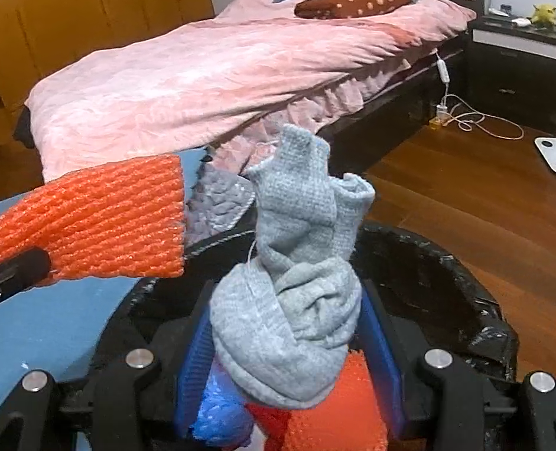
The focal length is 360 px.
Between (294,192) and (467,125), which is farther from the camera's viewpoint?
(467,125)

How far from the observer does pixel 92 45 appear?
2.682 metres

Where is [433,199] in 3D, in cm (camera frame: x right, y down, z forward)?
(53.0, -8.5, 115.2)

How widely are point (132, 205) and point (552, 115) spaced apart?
178.1 cm

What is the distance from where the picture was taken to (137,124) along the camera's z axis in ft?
2.688

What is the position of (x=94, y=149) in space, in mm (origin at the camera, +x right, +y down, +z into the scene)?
(-435, -174, 768)

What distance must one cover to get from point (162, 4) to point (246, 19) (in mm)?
1668

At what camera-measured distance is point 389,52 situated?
3.797 feet

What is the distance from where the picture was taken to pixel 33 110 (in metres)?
1.291

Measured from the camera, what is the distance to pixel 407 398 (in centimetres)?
6.8

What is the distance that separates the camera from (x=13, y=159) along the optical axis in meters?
2.549

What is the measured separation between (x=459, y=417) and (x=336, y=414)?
295 millimetres

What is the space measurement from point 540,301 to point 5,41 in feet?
12.212

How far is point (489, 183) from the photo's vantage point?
3.776 ft

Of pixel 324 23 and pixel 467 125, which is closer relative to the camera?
pixel 324 23

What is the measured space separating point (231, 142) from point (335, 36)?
57.9cm

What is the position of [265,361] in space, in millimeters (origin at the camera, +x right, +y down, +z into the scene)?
(-3, 37, 93)

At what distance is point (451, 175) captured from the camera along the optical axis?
1231 millimetres

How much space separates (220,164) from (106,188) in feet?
2.455

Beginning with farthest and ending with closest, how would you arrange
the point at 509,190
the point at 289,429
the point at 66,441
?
1. the point at 509,190
2. the point at 289,429
3. the point at 66,441

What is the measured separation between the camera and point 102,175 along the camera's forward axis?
0.182 metres

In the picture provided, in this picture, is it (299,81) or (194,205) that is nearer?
(194,205)

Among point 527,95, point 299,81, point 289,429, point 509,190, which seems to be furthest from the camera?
point 527,95
